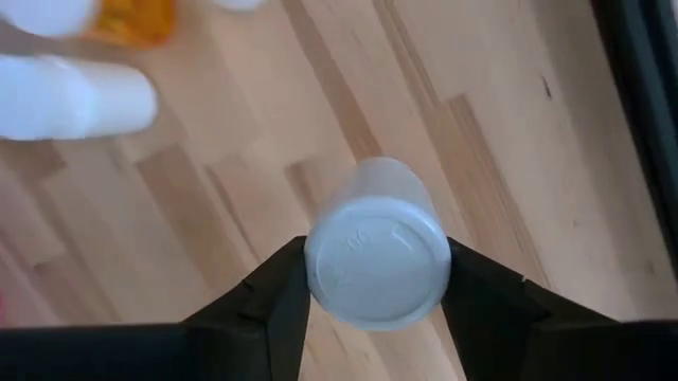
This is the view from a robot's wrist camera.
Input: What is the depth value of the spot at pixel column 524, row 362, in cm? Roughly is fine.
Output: roughly 6 cm
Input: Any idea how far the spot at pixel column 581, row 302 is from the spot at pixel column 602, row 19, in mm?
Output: roughly 159 mm
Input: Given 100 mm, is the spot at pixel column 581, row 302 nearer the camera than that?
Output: no
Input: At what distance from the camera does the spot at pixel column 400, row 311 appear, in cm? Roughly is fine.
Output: roughly 9 cm
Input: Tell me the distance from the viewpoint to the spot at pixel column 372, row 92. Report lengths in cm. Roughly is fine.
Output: roughly 19 cm
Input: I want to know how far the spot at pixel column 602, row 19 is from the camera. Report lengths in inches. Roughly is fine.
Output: roughly 7 in
